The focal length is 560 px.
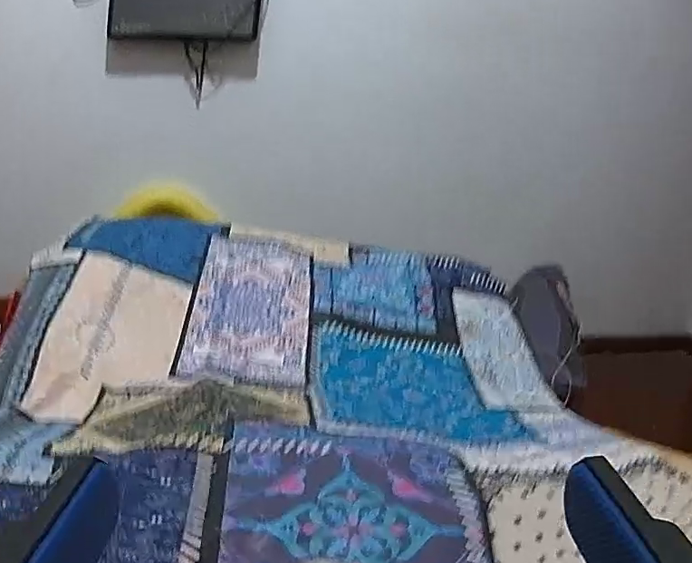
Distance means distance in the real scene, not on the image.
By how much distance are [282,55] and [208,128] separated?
0.284 m

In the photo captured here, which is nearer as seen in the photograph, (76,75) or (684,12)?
(76,75)

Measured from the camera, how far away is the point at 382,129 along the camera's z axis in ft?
5.113

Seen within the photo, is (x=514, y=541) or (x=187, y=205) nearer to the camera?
(x=514, y=541)

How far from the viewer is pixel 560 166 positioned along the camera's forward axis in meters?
1.699

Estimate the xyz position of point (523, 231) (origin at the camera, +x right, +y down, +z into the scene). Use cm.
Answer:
(58.1, -16.7, 176.1)

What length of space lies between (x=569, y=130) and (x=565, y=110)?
0.222ft

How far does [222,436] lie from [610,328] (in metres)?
1.916

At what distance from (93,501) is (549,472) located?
1.474 feet

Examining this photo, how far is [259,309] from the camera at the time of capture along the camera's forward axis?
78.2 centimetres

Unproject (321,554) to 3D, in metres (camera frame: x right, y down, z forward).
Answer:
(-0.016, 0.187, 0.350)

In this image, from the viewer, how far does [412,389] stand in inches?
27.94

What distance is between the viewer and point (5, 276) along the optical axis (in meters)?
1.480

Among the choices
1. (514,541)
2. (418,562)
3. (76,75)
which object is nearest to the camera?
(418,562)

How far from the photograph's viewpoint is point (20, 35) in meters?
1.250

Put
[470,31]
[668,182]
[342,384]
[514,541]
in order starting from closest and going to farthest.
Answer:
1. [514,541]
2. [342,384]
3. [470,31]
4. [668,182]

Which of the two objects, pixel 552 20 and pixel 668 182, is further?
pixel 668 182

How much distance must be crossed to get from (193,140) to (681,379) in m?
1.961

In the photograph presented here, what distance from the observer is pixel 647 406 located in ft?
5.660

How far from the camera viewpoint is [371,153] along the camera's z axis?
1579mm

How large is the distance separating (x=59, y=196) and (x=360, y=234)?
0.900 meters

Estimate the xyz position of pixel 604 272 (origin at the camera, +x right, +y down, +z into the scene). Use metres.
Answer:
(0.949, -0.041, 1.891)

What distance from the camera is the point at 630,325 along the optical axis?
201.3 cm
